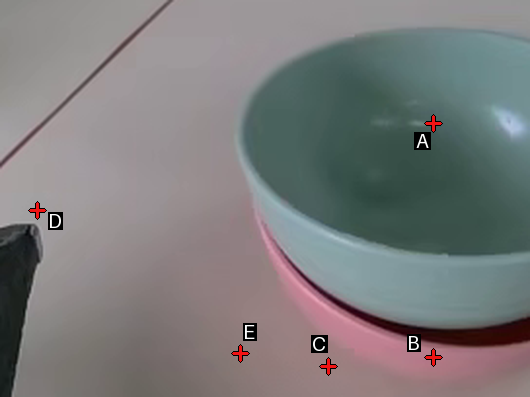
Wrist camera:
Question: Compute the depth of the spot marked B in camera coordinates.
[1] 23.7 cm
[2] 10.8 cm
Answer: [1] 23.7 cm

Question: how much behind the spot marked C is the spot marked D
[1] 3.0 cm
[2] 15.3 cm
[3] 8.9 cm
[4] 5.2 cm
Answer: [4] 5.2 cm

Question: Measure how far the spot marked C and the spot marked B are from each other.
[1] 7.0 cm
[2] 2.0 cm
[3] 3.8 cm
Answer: [3] 3.8 cm

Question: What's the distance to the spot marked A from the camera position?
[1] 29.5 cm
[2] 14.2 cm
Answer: [1] 29.5 cm

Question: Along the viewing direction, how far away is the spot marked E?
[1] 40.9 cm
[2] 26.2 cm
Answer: [2] 26.2 cm

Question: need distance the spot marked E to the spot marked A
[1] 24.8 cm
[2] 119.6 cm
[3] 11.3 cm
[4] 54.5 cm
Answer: [3] 11.3 cm

